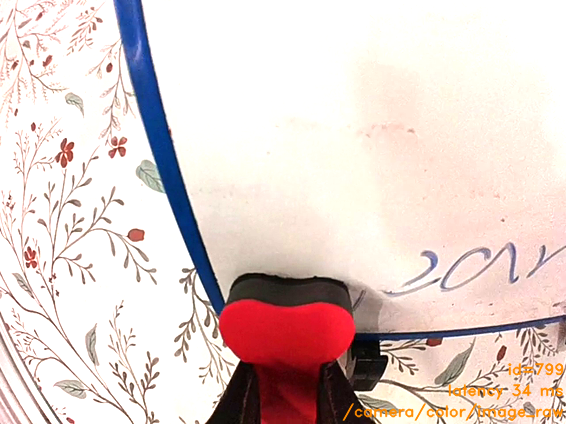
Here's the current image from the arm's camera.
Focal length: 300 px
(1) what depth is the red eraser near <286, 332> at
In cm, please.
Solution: 8.0
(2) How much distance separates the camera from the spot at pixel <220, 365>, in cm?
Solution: 14.0
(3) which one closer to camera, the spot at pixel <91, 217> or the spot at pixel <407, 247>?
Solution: spot at pixel <407, 247>
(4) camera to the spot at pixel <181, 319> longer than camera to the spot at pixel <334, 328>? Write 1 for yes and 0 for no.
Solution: 1
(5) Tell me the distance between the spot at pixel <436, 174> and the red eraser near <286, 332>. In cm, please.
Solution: 5.7
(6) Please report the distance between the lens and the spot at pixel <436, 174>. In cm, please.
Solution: 6.5
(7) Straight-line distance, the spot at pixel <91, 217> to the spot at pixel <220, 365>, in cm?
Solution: 11.2
